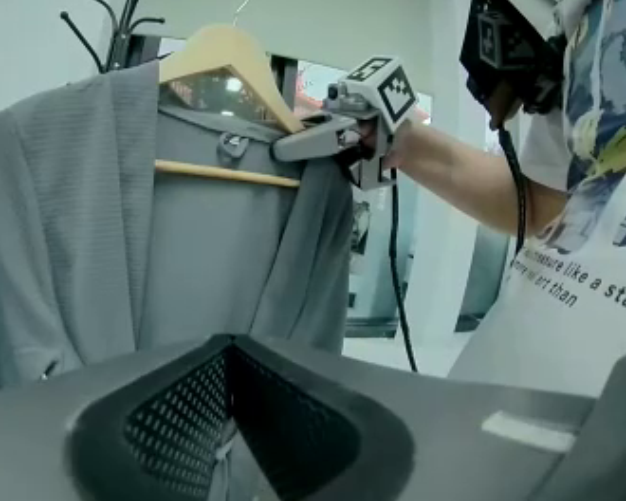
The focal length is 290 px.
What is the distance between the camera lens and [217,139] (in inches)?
10.83

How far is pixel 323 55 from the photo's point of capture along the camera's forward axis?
3.637 feet

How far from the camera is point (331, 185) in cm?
36.7

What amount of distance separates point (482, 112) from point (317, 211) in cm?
136.0

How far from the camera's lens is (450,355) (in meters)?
1.38

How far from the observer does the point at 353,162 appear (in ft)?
1.18

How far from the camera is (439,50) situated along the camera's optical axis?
1249mm

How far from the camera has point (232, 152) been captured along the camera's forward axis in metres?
0.28

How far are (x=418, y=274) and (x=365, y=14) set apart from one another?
50.36 inches

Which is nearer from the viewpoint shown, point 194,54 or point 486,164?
point 194,54

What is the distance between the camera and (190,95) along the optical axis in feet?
0.80

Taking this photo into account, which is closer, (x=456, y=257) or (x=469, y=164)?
(x=469, y=164)

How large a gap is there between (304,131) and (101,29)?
1024 millimetres

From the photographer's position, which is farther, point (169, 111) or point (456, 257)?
point (456, 257)

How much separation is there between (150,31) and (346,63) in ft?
2.89

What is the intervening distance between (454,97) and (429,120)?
0.18 meters

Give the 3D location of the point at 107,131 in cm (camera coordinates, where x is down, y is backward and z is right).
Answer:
(-9.9, -18.6, -17.1)

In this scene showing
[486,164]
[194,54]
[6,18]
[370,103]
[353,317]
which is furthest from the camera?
[353,317]

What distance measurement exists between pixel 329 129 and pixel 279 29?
1.09 m

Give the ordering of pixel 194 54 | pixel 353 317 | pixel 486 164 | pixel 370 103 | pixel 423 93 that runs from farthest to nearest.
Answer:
pixel 353 317
pixel 423 93
pixel 486 164
pixel 370 103
pixel 194 54

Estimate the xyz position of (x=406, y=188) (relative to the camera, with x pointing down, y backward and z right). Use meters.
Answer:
(-0.328, -1.599, 0.529)

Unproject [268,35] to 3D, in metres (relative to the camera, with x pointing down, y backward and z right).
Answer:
(-0.914, -1.007, -0.144)

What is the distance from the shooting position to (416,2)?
1.22 m
